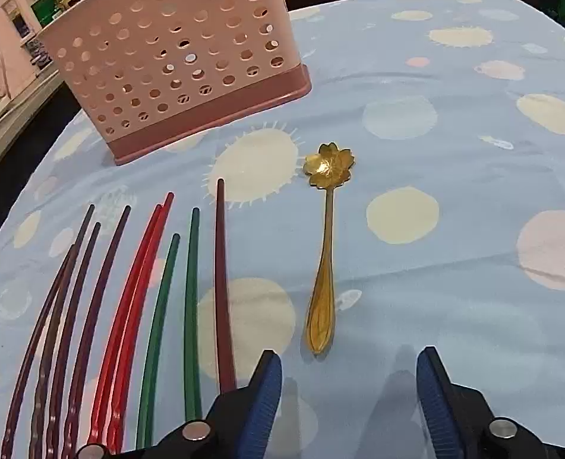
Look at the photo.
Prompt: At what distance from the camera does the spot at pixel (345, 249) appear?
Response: About 17.0 cm.

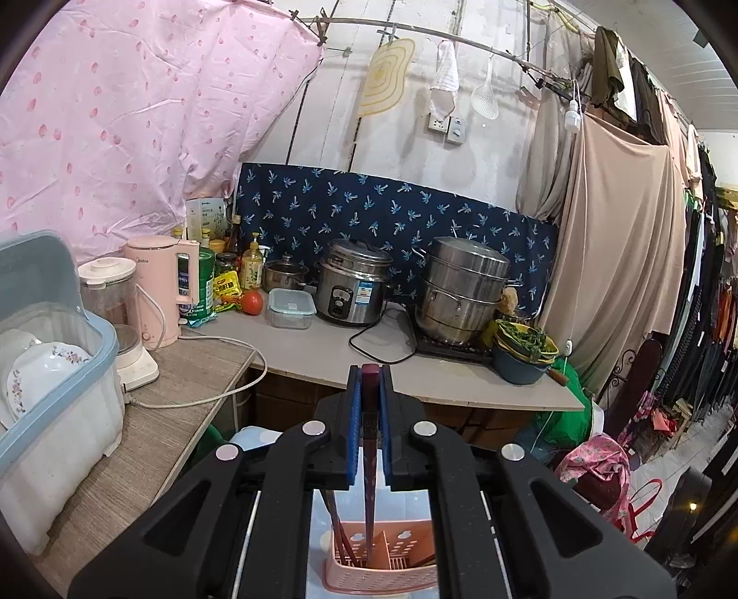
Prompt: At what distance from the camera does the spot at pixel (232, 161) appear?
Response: About 92.2 cm.

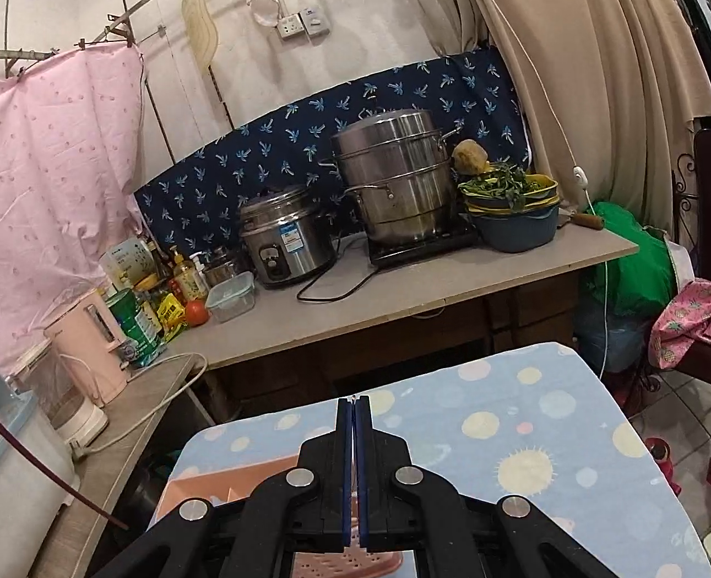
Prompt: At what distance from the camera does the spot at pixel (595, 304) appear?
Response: About 79.0 cm.

